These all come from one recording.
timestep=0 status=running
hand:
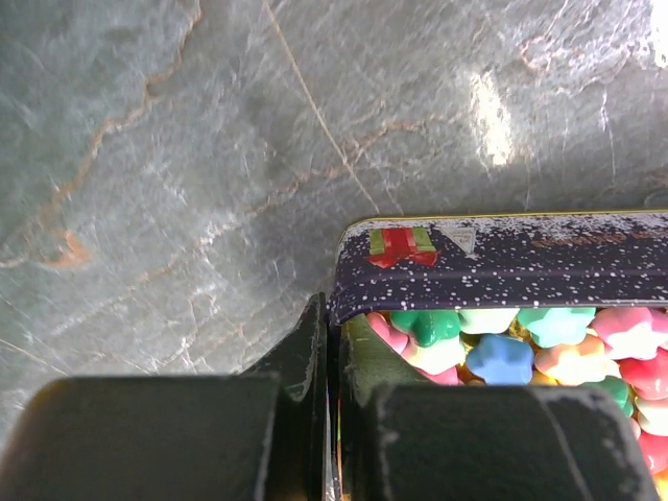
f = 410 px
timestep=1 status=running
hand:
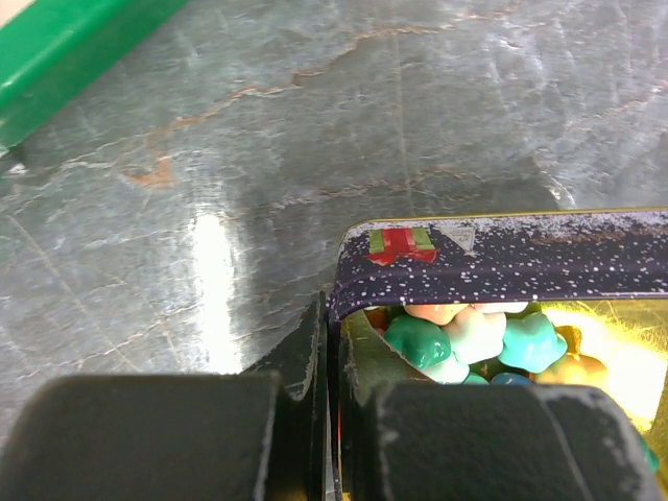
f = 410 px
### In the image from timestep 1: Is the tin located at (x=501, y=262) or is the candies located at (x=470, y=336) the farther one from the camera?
The candies.

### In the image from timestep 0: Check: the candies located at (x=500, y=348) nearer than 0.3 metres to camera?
Yes.

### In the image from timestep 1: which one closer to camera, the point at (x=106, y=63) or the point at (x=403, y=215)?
The point at (x=106, y=63).

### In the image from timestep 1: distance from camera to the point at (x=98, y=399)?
0.032 metres.

